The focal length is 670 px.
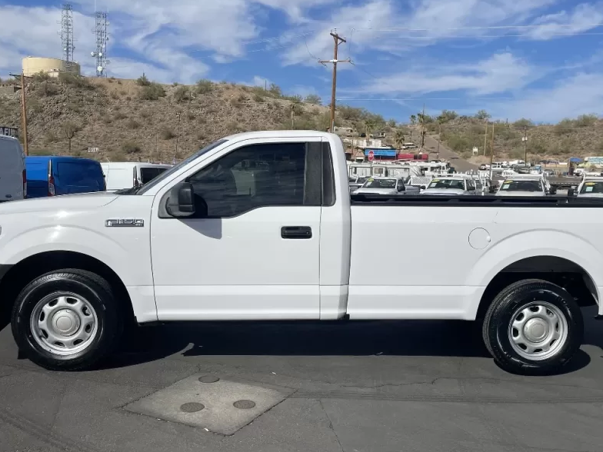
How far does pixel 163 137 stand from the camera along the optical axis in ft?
189

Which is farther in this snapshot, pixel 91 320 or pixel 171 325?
pixel 171 325

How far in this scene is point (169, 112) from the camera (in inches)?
2468

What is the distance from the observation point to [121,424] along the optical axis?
15.2 feet

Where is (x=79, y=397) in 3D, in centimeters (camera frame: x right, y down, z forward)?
(-172, 133, 519)

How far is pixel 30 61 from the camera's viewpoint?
77.0m

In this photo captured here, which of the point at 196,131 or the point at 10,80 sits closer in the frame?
the point at 196,131

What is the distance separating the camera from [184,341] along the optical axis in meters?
6.81

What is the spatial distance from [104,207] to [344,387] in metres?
2.52

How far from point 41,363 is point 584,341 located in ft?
17.8

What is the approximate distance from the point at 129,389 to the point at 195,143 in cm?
5273

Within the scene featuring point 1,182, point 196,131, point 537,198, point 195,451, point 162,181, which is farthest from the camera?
point 196,131

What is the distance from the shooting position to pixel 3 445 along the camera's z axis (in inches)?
169

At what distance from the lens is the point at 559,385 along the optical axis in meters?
5.59

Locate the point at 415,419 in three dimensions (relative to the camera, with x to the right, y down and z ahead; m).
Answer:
(0.83, 1.41, 4.78)

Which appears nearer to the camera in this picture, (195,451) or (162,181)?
(195,451)

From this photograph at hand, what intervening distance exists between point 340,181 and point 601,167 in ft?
217

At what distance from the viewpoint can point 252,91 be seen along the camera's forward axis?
73.0 metres

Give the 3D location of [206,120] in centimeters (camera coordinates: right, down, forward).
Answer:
(-871, -971, 6196)

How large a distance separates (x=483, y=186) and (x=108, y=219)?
106 ft

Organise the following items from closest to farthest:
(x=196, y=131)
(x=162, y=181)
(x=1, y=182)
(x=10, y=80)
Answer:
(x=162, y=181), (x=1, y=182), (x=196, y=131), (x=10, y=80)

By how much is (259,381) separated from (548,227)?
9.21ft

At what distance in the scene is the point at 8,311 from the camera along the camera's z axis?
6.00m
